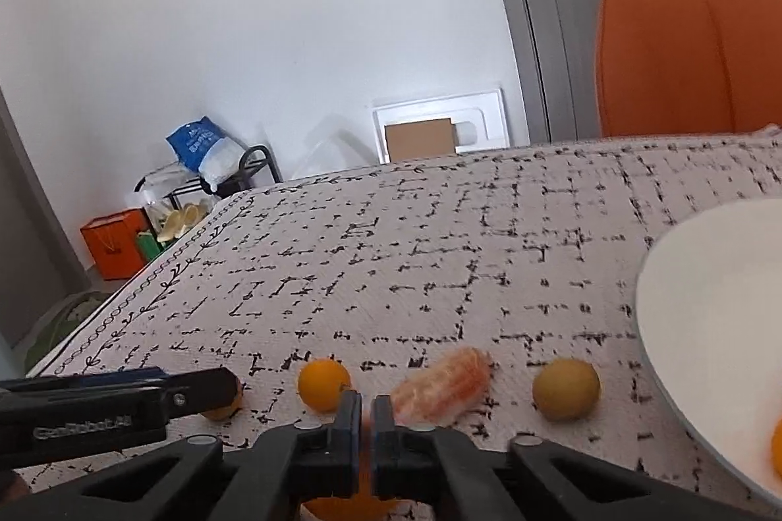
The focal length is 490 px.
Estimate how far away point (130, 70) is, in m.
1.854
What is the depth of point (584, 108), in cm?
144.9
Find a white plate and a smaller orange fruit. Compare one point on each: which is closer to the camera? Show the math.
White plate: at (747, 286), depth ≈ 19.3 cm
Smaller orange fruit: at (322, 379), depth ≈ 22.4 cm
Depths: 19.3 < 22.4
Closer: white plate
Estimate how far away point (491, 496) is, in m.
0.070
